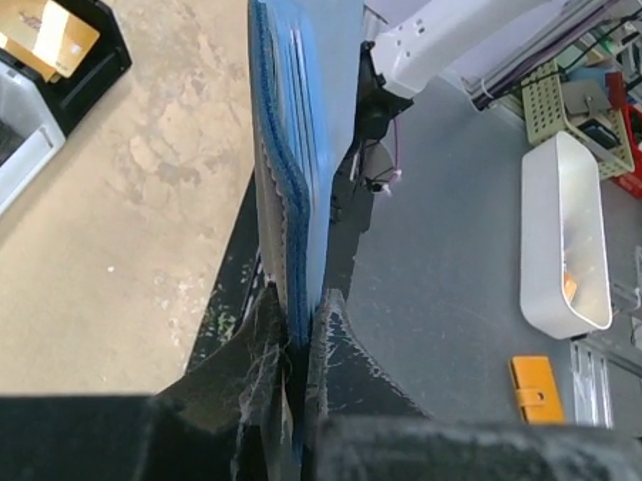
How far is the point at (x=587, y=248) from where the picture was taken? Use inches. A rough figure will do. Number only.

33

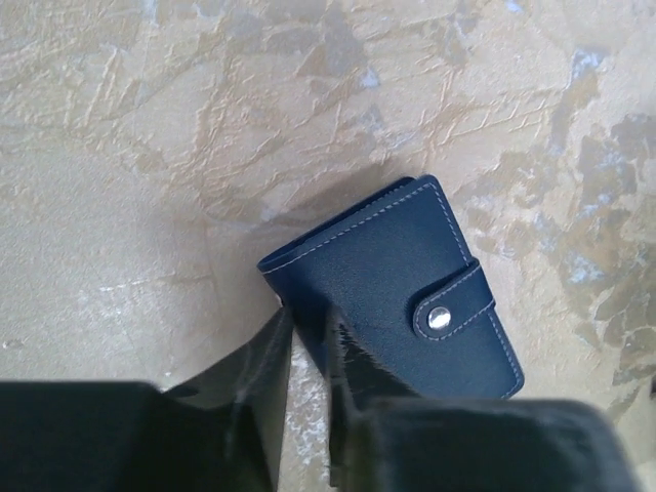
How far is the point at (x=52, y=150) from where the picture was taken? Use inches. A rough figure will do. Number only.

5

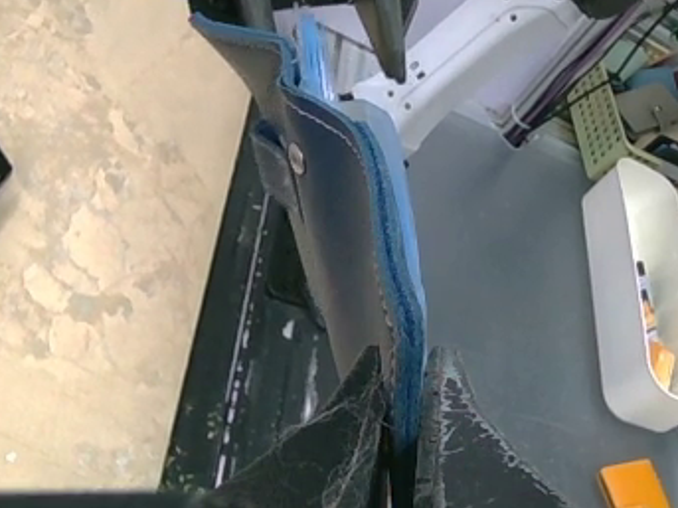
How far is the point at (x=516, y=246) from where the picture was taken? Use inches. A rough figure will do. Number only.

34

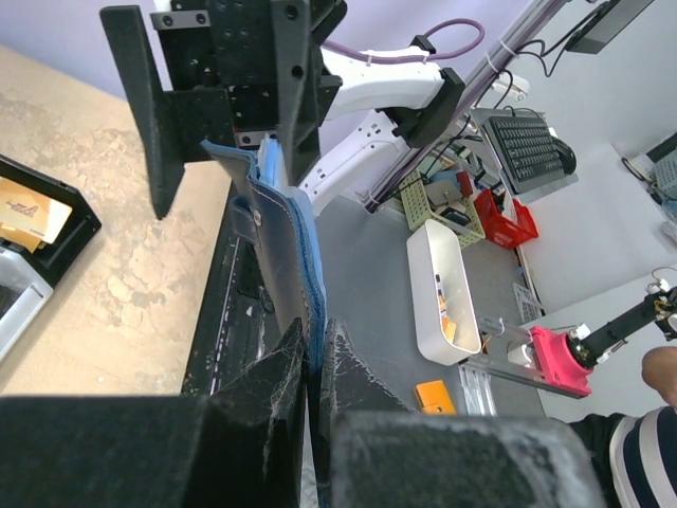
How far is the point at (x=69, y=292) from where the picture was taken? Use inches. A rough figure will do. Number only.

21

